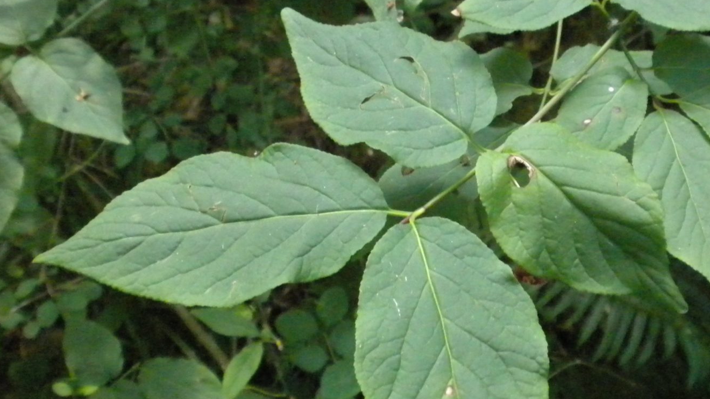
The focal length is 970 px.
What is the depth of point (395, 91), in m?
0.283
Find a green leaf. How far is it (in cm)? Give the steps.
Pixel: (228, 227)
Endpoints: (36, 260), (383, 201)
Apparent size = sqrt((383 - 36)**2 + (260 - 201)**2) = 352 px
Actual size ~ 9.3 cm
Distance from the camera = focal length * actual size / apparent size = 970 * 9.3 / 352 = 25.6 cm
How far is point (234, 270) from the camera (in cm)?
25.4
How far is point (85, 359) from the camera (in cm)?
48.7
